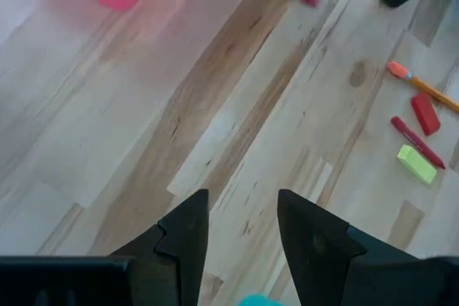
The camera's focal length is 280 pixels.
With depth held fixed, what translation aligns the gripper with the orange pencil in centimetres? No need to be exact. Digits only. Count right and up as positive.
+19, +4
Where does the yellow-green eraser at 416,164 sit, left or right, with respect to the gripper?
right
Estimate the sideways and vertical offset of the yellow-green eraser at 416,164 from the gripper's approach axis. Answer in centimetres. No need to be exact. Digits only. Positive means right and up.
+21, -6
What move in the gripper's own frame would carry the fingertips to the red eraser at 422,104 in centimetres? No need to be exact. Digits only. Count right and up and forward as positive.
+23, +0, +23
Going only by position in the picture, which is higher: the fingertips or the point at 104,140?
the point at 104,140
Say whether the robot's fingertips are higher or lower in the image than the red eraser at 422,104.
lower
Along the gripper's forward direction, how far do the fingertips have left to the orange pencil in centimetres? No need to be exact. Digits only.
24
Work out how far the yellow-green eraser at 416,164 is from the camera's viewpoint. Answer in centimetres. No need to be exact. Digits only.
31
